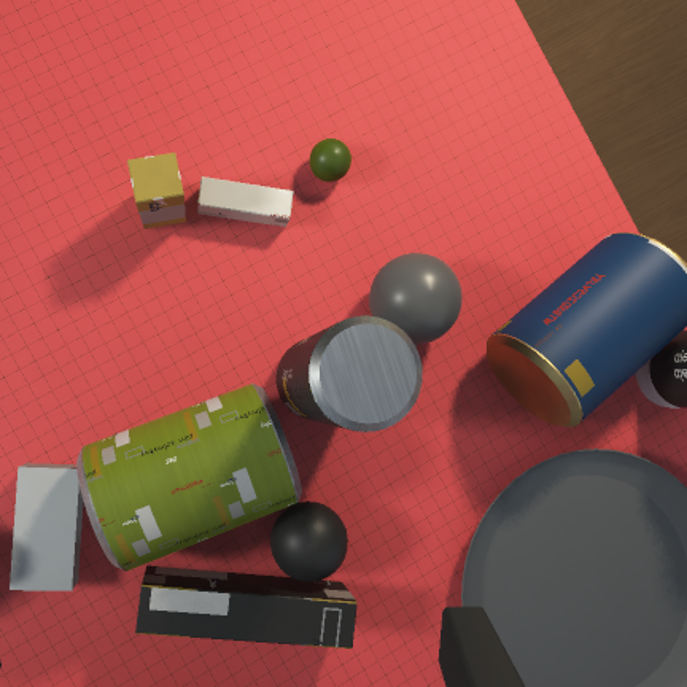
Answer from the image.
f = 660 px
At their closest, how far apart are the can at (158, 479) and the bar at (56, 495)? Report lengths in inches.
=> 0.2 in
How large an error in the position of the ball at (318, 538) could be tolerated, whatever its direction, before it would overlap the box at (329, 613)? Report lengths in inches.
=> 0.2 in
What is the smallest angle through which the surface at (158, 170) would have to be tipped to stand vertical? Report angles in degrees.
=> 90°
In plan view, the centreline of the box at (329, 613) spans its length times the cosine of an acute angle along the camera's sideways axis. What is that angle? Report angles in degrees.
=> 6°
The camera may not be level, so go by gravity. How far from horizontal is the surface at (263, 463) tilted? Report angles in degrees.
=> 6°
